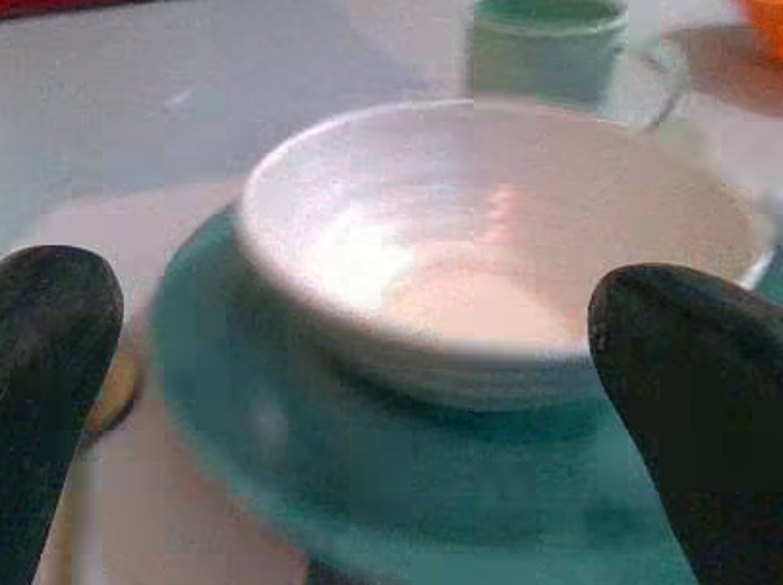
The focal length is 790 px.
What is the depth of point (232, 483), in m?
0.202
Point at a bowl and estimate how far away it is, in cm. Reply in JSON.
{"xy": [439, 234], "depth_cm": 30.4}
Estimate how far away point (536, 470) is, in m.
0.229
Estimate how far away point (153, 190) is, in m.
0.424
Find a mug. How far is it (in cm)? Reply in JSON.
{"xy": [551, 45], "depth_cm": 37.2}
